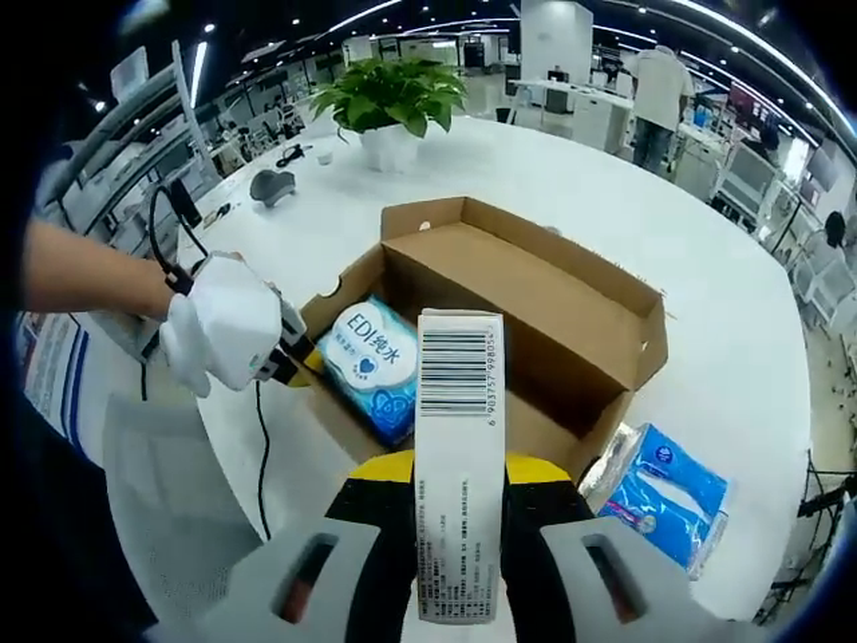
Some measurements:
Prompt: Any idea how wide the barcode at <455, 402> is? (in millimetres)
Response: 22 millimeters

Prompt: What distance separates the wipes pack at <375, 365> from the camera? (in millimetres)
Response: 244 millimeters

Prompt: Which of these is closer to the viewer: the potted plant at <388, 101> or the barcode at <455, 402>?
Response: the barcode

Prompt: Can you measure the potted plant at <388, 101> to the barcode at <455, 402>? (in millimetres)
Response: 634 millimeters

